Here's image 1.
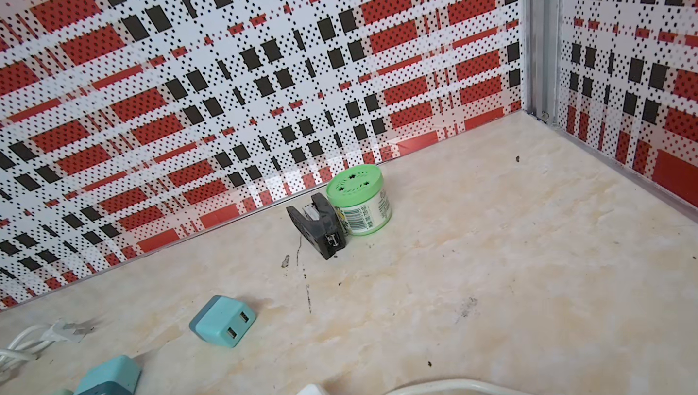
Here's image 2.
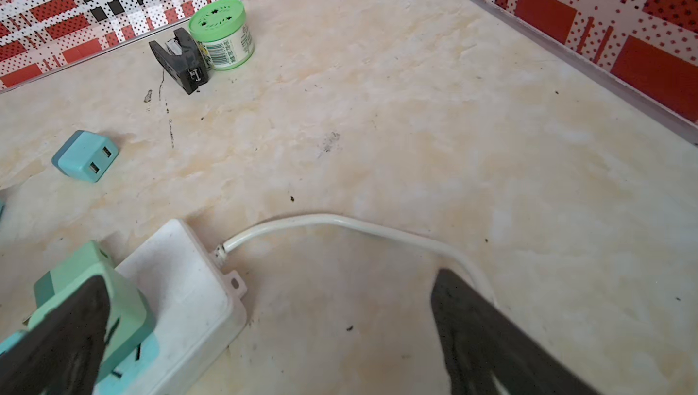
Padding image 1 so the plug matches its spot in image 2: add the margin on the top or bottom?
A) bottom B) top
A
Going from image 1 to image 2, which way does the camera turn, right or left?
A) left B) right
B
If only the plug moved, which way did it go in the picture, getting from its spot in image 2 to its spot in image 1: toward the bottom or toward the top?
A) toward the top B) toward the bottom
B
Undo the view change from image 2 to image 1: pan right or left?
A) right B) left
A
